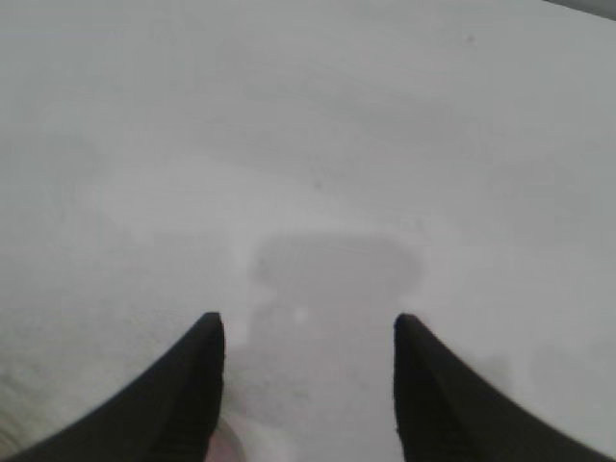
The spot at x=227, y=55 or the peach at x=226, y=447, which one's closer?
The peach at x=226, y=447.
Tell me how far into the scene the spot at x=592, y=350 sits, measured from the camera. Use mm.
273 millimetres.
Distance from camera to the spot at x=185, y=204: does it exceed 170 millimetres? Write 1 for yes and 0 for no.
1
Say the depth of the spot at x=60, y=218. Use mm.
305 millimetres.
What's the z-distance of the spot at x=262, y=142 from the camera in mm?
311 millimetres.
